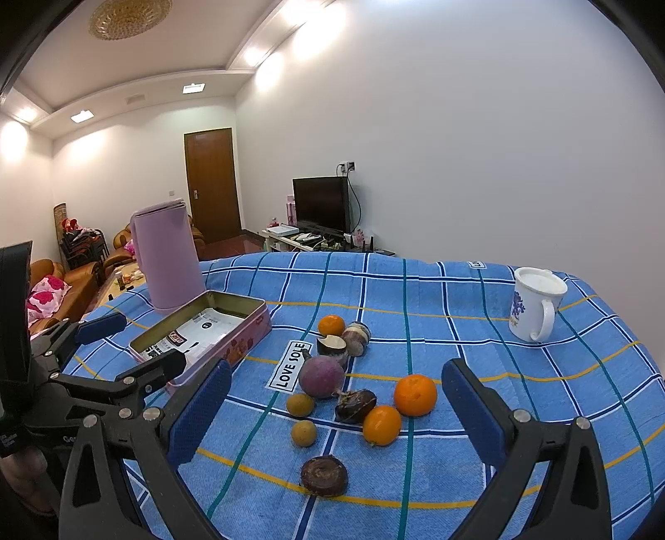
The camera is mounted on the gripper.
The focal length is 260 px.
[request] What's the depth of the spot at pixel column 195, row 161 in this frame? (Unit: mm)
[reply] Roughly 3464 mm.
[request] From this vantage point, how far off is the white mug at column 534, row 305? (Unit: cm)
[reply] The white mug at column 534, row 305 sits about 29.3 cm away.
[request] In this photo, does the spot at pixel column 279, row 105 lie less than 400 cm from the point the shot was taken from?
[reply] yes
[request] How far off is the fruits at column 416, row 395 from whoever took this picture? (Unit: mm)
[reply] 230 mm.
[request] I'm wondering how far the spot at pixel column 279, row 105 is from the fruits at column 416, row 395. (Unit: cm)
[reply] It comes to 318.1 cm.
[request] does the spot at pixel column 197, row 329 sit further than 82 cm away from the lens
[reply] no
